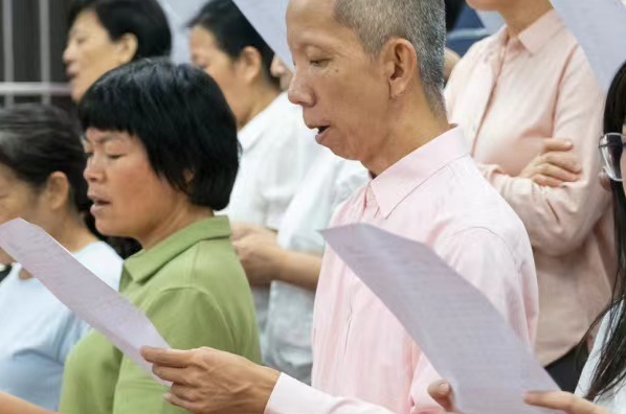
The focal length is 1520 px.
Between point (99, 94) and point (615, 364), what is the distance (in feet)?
3.28

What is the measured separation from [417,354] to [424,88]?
0.31 m

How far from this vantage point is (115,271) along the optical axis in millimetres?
2578

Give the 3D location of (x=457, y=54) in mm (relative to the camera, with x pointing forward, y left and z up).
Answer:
(3255, -309, 325)

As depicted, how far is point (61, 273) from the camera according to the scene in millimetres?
1704

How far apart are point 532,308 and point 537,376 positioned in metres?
0.48

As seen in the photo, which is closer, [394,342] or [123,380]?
[394,342]

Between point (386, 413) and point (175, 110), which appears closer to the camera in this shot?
point (386, 413)

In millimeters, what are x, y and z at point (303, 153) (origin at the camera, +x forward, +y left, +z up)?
(3049, 20, 108)

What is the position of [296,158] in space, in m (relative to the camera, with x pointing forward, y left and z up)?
(3.06, 0.03, 0.10)

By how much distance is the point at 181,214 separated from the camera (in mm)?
2216

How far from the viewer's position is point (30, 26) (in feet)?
18.7

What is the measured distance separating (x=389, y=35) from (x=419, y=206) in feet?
0.65

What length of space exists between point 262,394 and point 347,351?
0.40 ft

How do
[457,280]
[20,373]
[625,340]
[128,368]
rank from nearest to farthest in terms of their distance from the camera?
[457,280]
[625,340]
[128,368]
[20,373]

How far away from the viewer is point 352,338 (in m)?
1.71

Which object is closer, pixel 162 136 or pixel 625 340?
pixel 625 340

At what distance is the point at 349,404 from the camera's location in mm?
1614

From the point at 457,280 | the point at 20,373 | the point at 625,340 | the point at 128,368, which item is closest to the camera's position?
the point at 457,280

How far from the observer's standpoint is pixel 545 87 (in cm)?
233

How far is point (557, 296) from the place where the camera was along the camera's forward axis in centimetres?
227

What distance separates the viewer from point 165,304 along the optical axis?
6.78 feet

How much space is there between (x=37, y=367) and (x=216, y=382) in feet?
3.07
